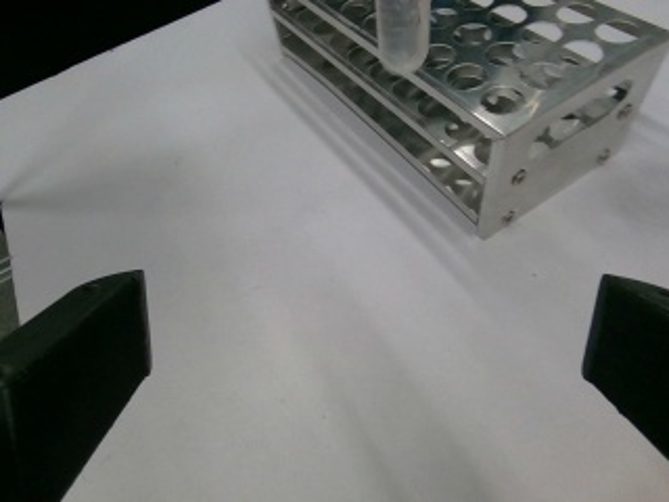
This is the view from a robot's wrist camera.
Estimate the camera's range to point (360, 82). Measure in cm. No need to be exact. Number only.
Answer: 28
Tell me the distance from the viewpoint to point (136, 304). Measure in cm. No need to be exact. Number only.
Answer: 9
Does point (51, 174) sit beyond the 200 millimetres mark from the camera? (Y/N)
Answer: Y
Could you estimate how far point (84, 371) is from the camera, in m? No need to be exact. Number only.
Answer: 0.07
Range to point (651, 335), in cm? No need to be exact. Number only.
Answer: 8
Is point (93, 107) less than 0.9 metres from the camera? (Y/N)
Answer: Y
